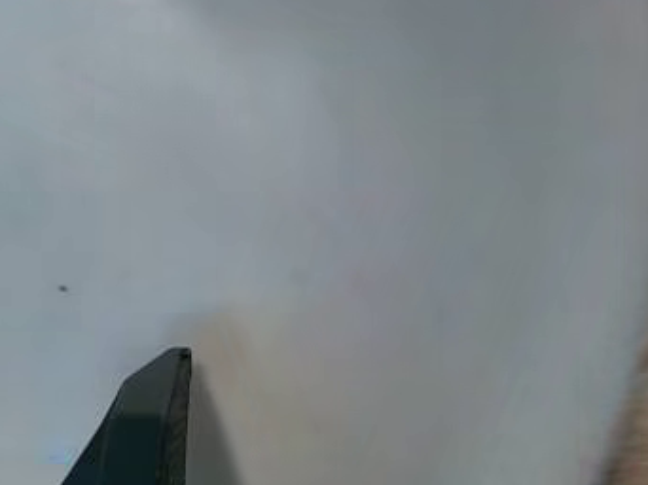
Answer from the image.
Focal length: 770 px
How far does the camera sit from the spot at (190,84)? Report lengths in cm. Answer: about 10.9 cm
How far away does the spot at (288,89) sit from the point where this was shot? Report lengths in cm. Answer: about 10.6 cm
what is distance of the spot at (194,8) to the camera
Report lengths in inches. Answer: about 4.3 in
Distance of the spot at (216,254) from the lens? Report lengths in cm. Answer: about 10.8 cm
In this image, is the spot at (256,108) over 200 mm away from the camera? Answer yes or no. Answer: no
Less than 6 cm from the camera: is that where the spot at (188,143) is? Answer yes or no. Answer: no
